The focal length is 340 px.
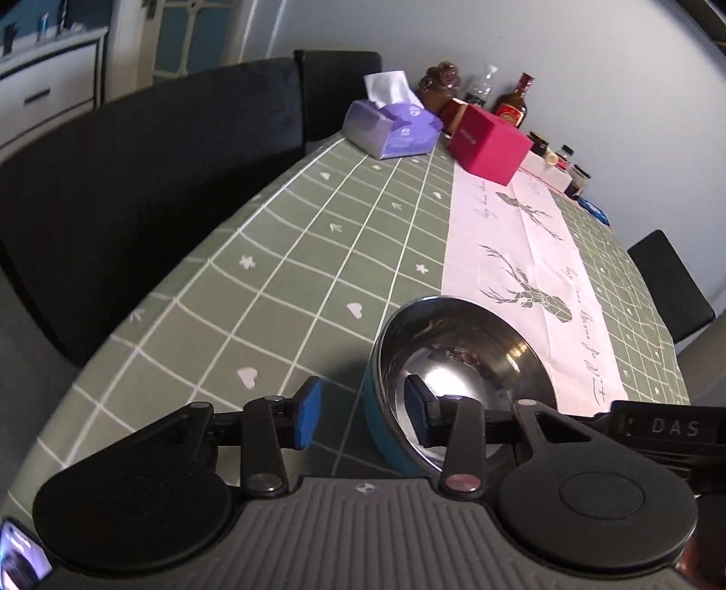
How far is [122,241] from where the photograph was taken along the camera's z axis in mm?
208

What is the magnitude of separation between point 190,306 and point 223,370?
0.059 m

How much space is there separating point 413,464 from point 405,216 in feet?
1.061

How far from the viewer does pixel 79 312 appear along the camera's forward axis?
0.535ft

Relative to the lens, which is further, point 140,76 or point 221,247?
point 140,76

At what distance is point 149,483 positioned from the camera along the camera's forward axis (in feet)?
0.168

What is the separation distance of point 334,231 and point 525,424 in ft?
0.963

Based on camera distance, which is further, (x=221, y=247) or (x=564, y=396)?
(x=564, y=396)

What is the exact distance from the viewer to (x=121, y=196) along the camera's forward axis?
200mm

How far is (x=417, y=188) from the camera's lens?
0.478m

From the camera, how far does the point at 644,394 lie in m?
0.361

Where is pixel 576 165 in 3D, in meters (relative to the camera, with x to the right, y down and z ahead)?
(0.646, -0.419, 0.826)

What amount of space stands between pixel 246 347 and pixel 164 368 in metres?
0.060

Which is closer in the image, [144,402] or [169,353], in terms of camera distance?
[144,402]

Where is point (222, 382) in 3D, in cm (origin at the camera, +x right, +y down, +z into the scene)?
(-9.2, 5.2, 20.3)

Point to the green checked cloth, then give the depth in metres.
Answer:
(272, 290), 0.266 metres

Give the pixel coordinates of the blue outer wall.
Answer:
(383,425)

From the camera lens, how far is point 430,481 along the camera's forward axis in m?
0.061

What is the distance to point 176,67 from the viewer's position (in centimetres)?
106.5
